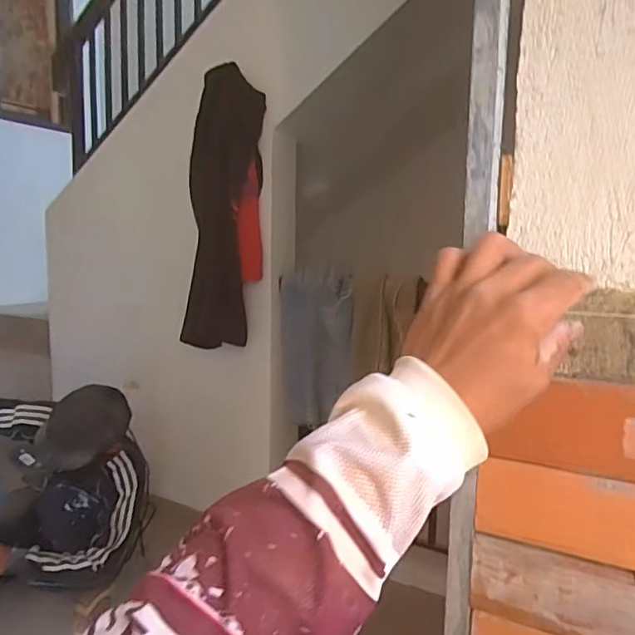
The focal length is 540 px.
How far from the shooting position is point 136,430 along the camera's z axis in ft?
7.276

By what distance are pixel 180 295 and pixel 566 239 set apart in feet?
6.289

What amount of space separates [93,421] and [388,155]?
1219 millimetres

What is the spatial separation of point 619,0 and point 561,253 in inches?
6.64

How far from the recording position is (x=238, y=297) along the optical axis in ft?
5.607

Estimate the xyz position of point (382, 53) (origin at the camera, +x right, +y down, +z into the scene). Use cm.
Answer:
(19.6, -79.1, 160.4)

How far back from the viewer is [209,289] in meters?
1.678

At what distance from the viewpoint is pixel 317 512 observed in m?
0.267

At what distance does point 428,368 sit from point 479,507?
172 millimetres

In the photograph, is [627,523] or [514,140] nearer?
[627,523]

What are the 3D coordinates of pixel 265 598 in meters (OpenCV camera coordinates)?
(-0.024, 0.132, 0.252)

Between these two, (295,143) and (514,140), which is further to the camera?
(295,143)

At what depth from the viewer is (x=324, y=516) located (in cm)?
26.8

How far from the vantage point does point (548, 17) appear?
377 millimetres

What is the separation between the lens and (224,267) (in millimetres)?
1674

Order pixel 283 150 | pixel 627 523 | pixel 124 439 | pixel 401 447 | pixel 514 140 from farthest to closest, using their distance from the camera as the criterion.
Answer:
1. pixel 283 150
2. pixel 124 439
3. pixel 514 140
4. pixel 627 523
5. pixel 401 447

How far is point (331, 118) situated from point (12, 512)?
1467mm

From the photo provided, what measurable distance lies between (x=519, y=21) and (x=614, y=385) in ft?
0.885

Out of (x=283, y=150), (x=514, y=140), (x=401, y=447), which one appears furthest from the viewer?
(x=283, y=150)

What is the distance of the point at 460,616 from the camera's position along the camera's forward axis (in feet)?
1.404

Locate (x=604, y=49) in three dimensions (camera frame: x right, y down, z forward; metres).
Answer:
(0.194, -0.181, 0.361)

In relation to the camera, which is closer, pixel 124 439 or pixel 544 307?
pixel 544 307

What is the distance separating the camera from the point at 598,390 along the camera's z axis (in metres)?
0.369
